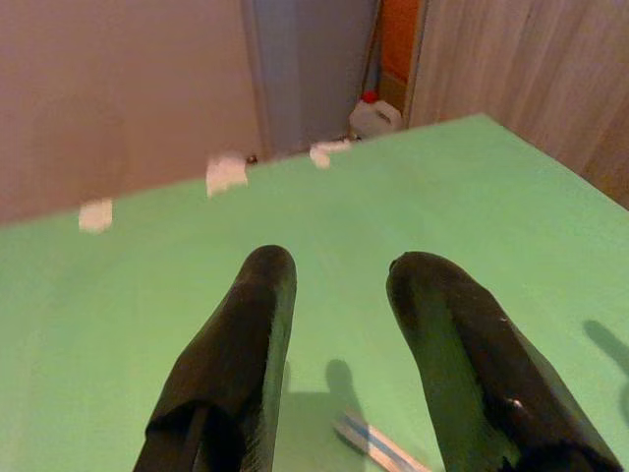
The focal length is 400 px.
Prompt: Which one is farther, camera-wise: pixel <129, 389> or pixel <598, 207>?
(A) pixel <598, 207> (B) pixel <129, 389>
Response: A

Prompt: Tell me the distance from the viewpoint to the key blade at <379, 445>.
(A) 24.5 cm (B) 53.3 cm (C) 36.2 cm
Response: A

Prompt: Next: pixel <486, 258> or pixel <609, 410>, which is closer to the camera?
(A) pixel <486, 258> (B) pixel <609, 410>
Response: B

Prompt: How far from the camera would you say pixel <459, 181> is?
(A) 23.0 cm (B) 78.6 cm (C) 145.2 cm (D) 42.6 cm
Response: D

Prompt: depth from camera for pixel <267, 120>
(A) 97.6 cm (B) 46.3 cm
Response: A

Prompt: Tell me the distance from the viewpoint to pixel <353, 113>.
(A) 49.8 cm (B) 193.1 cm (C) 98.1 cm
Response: C

